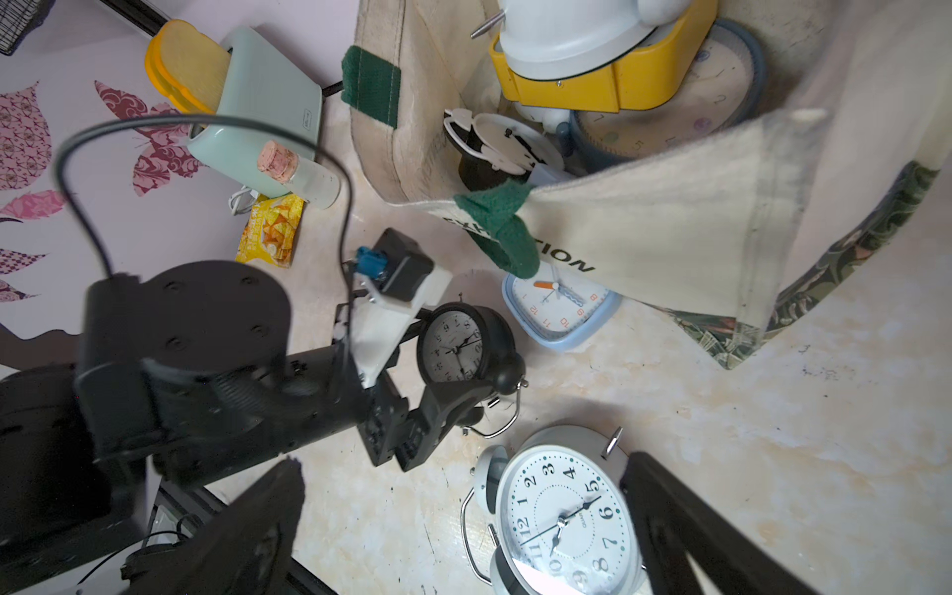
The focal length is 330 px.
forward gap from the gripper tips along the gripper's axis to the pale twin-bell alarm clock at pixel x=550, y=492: 10.3 cm
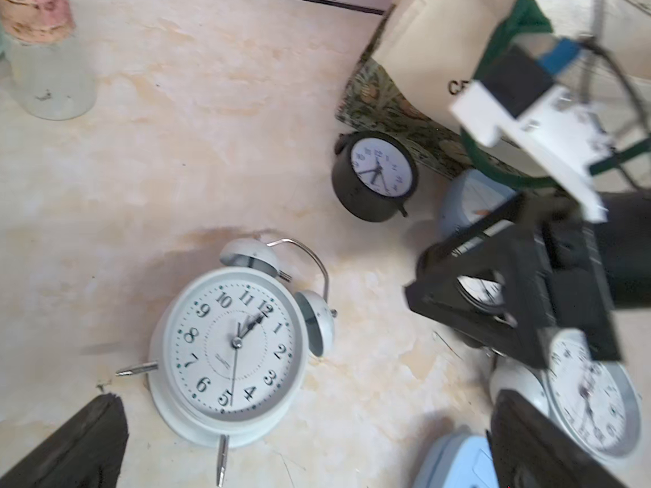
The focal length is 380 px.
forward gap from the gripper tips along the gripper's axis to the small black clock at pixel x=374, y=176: 30.6 cm
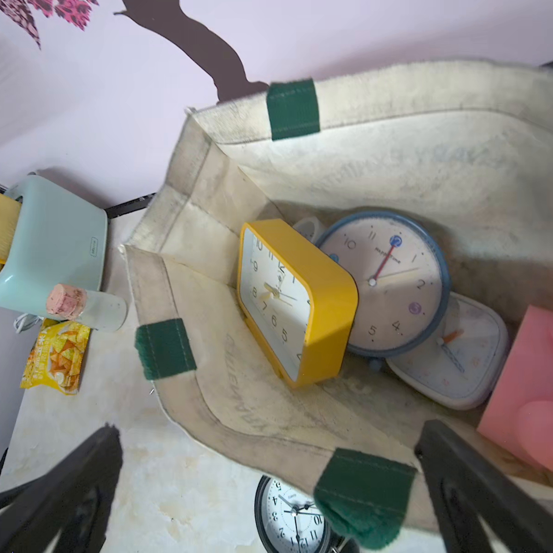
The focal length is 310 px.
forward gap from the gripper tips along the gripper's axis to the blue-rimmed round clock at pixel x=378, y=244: 20.8 cm
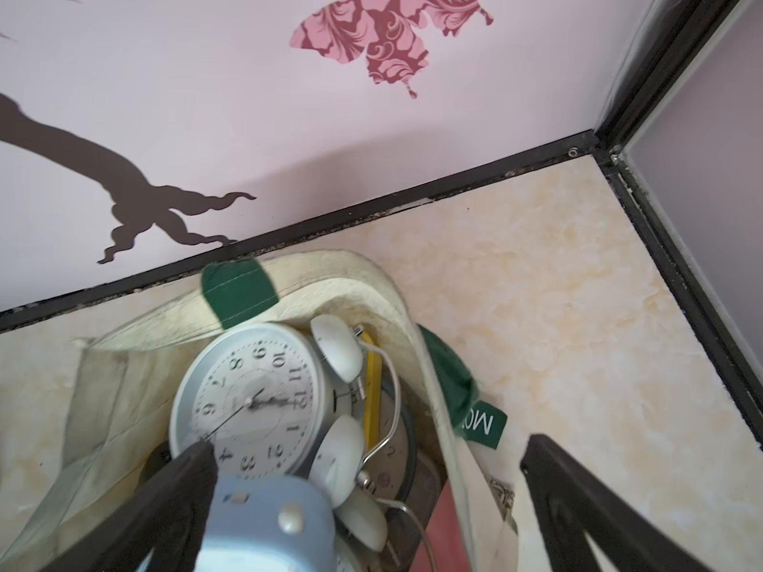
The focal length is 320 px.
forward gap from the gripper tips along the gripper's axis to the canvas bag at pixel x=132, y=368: 9.9 cm
